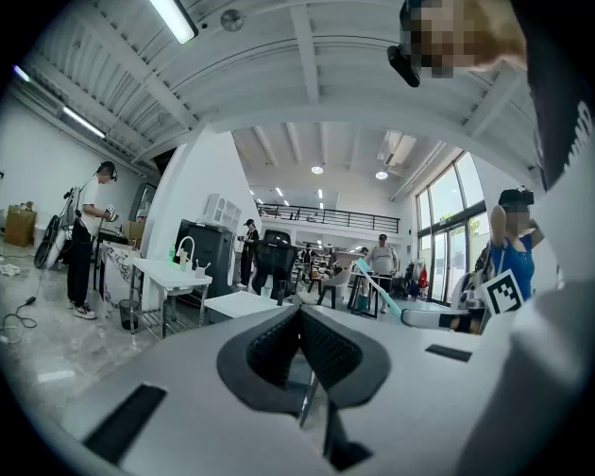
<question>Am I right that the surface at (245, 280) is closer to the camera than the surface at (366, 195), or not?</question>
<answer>yes</answer>
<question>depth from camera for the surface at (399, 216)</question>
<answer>The distance from the camera to the surface at (399, 216) is 586 cm.</answer>
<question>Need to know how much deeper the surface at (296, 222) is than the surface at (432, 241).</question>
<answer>The depth offset of the surface at (296, 222) relative to the surface at (432, 241) is 272 cm.</answer>
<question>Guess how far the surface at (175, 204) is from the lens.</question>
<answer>The surface at (175, 204) has a depth from the camera of 135 cm.</answer>
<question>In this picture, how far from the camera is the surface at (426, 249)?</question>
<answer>From the lens, the surface at (426, 249) is about 415 cm away.</answer>
